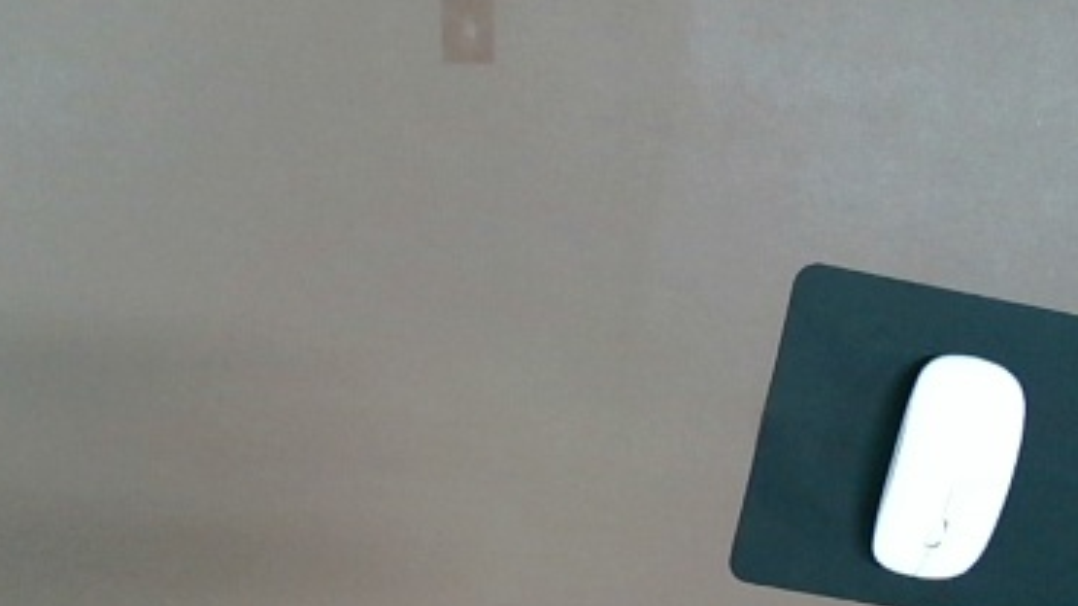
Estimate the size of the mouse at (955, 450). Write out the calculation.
Physical size ~ 10.9 cm
Endpoints: (922, 577), (980, 360)
Apparent size = sqrt((980 - 922)**2 + (577 - 360)**2) = 225 px
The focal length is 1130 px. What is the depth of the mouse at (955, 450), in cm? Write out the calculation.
Distance = focal length * physical size / apparent size = 1130 * 10.9 / 225 = 54.7 cm
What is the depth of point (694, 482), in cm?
56.3
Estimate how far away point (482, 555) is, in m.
0.567
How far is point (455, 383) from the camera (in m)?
0.550
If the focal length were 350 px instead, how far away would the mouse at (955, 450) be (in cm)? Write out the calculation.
Distance = focal length * physical size / apparent size = 350 * 10.9 / 225 = 17.0 cm
